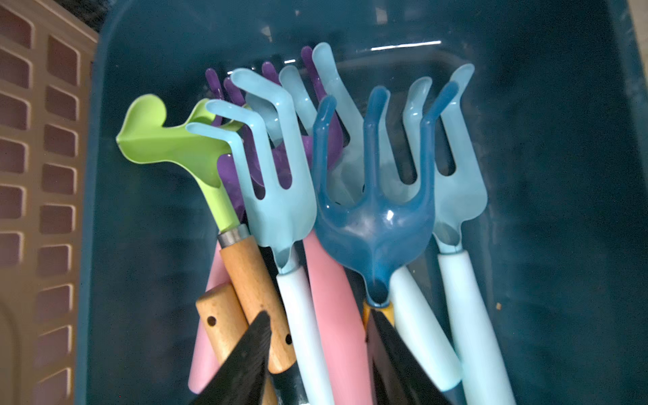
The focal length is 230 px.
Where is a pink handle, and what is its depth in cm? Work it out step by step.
Location: (336, 308)
Opposite edges: (317, 322), (359, 313)
Size in the image = sqrt((359 - 317)^2 + (322 - 313)^2) = 43 px
Physical size: about 2.2 cm
Depth = focal length * physical size / size in the image = 230 * 2.2 / 43 = 11.8 cm
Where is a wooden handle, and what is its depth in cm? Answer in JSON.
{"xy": [241, 255], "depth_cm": 13.6}
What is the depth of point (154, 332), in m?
0.146
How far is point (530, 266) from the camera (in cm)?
12.7
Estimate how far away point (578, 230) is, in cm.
10.2
